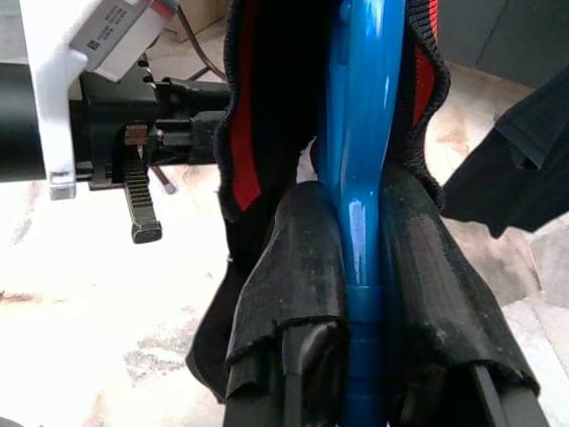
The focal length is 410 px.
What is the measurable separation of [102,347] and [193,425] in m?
0.263

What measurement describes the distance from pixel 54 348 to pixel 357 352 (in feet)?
3.260

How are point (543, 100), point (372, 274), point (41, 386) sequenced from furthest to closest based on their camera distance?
point (41, 386) → point (543, 100) → point (372, 274)

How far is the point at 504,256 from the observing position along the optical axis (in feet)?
3.477

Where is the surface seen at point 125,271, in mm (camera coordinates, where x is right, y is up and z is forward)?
(-383, -139, 994)

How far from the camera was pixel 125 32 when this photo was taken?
0.124 m

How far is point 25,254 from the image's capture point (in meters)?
1.017

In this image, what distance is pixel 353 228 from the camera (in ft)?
0.231

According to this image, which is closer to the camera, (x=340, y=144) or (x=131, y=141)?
(x=340, y=144)

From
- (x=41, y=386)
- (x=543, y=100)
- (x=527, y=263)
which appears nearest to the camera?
(x=543, y=100)

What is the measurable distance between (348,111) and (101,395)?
93.0 centimetres

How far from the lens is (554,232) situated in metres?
1.124

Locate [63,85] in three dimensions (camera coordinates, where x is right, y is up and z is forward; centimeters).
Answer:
(-7.2, 4.2, 13.5)

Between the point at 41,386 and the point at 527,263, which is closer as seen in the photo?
the point at 41,386

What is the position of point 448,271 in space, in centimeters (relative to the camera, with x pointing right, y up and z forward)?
(2.5, -0.9, 6.0)

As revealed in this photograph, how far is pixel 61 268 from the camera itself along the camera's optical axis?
998 millimetres

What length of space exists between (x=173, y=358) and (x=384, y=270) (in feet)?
2.944

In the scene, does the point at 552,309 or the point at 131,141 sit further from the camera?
the point at 552,309

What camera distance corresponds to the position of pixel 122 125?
17.2 cm

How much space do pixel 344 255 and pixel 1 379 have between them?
102.3 centimetres

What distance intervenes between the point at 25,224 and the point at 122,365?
0.479m

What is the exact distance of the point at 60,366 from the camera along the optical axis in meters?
0.862

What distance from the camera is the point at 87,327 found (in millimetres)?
910
